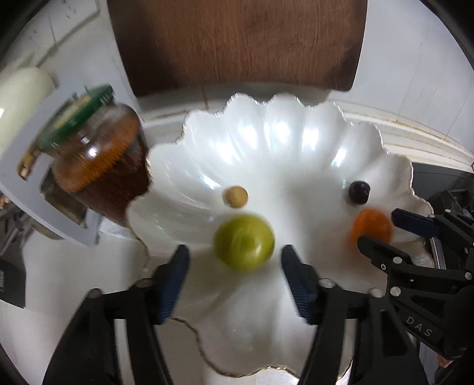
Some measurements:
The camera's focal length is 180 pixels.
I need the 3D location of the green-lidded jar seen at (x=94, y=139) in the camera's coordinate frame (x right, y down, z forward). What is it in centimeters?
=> (-10.6, -4.7, 10.2)
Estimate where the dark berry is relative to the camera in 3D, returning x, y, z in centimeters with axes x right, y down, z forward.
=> (13.8, -1.2, 16.7)
